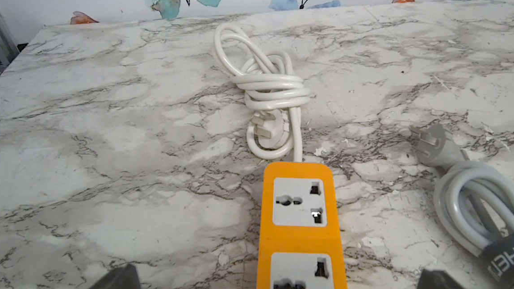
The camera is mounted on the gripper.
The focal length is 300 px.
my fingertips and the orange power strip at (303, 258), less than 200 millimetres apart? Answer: yes
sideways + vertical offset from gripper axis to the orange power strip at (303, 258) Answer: 15 millimetres right and 58 millimetres down
